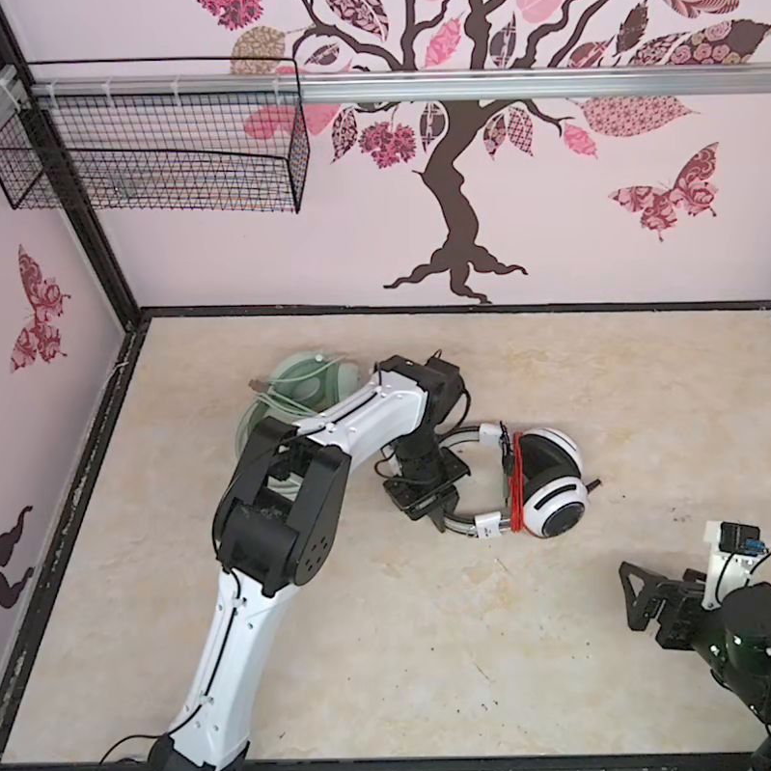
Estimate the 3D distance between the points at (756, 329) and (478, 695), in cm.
78.5
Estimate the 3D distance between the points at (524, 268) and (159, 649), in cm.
81.6
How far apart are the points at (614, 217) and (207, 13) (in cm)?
67.1
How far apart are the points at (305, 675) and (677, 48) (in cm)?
94.0
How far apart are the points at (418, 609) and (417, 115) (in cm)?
68.1
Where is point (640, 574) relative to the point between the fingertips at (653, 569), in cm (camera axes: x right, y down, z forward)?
-3.6, -1.4, -6.9
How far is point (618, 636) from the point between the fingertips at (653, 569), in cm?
12.0
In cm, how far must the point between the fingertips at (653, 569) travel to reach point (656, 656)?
12.7
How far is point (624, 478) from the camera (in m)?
1.021
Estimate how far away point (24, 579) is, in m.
0.962
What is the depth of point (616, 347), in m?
1.183
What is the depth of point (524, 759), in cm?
79.9
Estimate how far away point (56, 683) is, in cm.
84.8
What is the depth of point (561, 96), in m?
0.986
